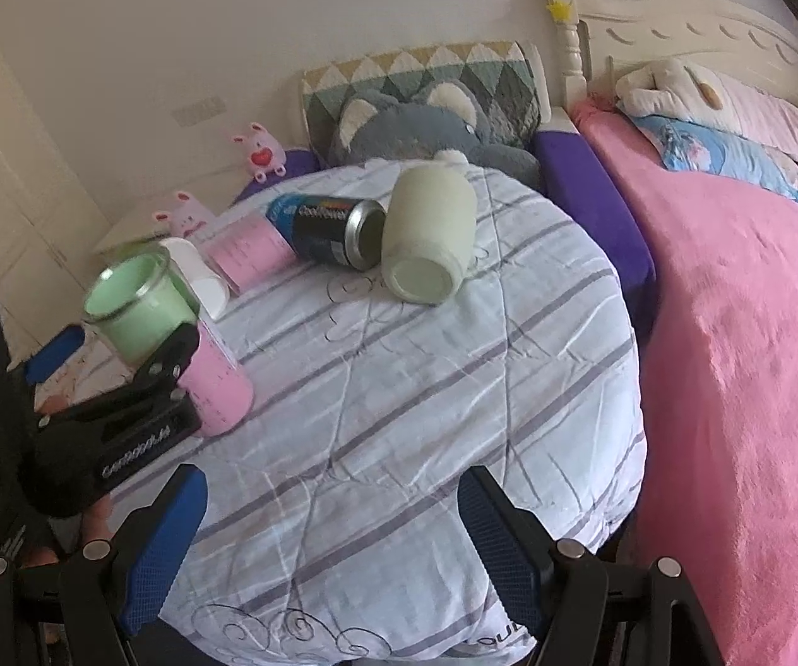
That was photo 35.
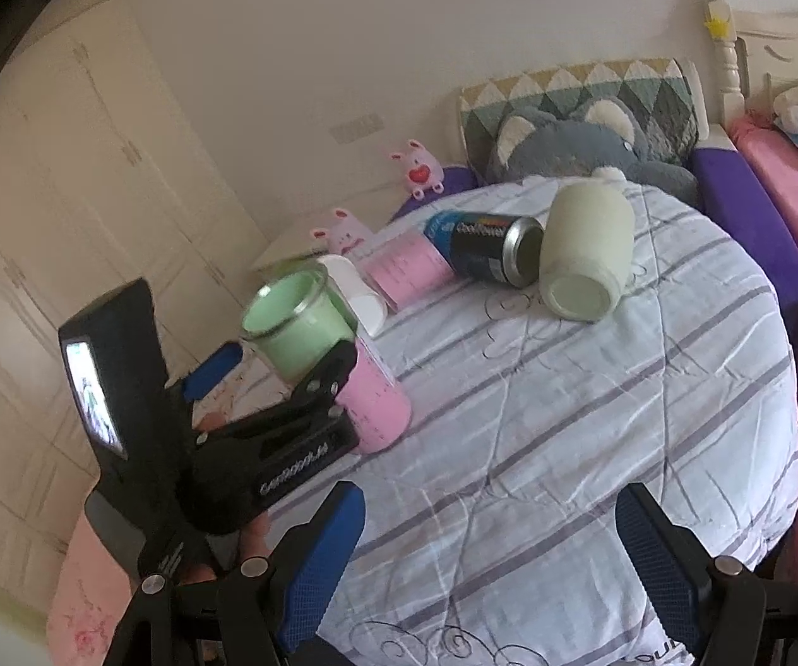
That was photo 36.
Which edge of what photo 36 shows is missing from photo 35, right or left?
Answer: Left.
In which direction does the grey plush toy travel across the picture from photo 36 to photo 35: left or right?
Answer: Left.
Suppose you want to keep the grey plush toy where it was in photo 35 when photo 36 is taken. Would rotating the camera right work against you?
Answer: No.
